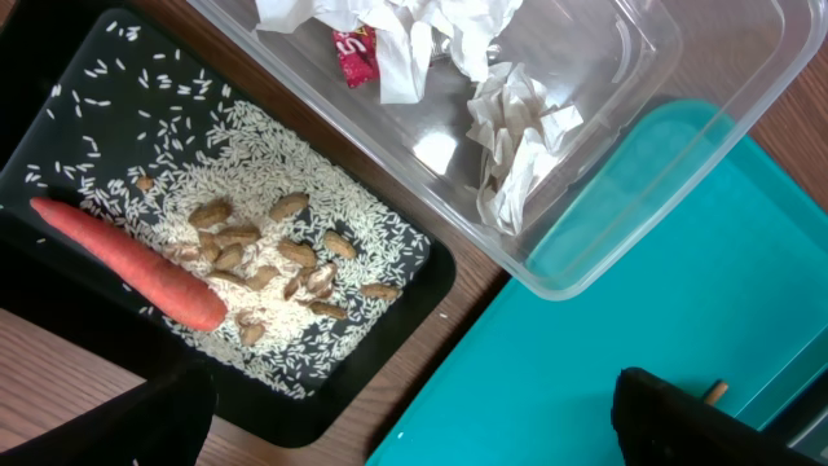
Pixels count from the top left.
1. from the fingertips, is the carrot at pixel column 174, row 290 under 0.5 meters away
Yes.
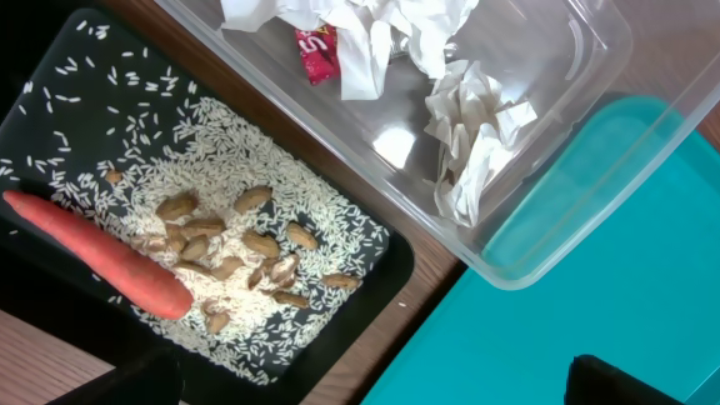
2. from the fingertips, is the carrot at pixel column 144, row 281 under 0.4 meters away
Yes.
